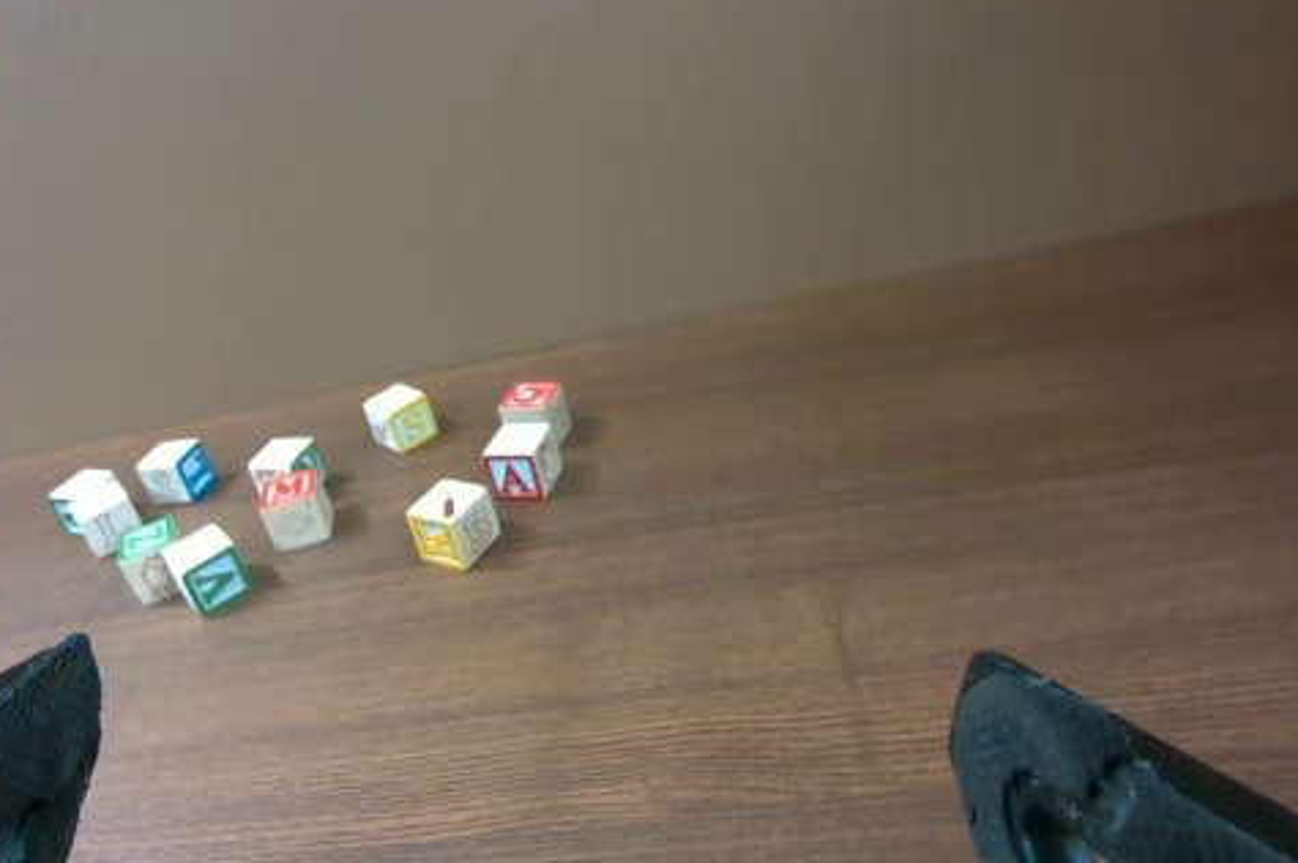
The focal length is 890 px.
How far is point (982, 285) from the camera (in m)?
0.565
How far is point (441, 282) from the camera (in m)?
0.626
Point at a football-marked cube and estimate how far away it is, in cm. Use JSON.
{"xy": [454, 520], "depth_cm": 41.7}
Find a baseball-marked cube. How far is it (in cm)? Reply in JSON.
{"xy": [296, 509], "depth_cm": 47.4}
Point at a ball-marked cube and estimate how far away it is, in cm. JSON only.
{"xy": [520, 457], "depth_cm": 45.8}
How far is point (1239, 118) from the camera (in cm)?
55.5
